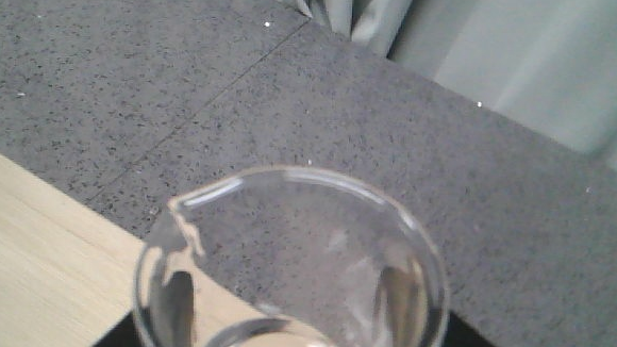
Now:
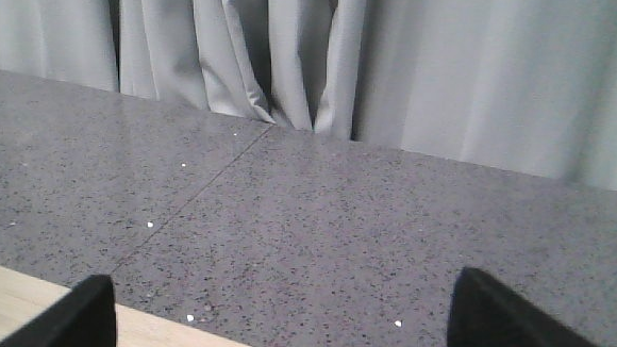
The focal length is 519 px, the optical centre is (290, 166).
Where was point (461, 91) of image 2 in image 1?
[520, 36]
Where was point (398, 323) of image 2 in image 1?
hidden
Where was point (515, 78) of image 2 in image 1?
[584, 42]
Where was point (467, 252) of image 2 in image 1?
[471, 224]
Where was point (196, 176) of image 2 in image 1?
[217, 72]
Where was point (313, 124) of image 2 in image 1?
[352, 30]
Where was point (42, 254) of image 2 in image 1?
[48, 141]
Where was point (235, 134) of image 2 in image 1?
[267, 24]
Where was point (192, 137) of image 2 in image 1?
[220, 17]
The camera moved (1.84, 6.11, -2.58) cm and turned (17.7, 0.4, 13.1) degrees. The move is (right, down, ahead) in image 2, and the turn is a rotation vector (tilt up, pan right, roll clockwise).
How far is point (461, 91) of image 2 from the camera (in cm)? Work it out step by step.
Match in image 1: (520, 36)
Lens distortion: small
With the camera's turn undone = (520, 36) rotated by (-17.7, -0.4, -13.1) degrees = (490, 152)
Disparity in y = 152 - 91 = 61 px
Pixels from centre = 152 - 166 = -14 px
Depth = (focal length * move down - pixels from centre * move ahead) / disparity = (519 * 6.11 - (-14) * (-2.58)) / 61 = (3171.09 - 36.12) / 61 = 3134.97 / 61 = 51.4 cm
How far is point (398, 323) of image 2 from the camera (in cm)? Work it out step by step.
Match in image 1: hidden, so can't triangulate
Depth ~ 30.2 cm
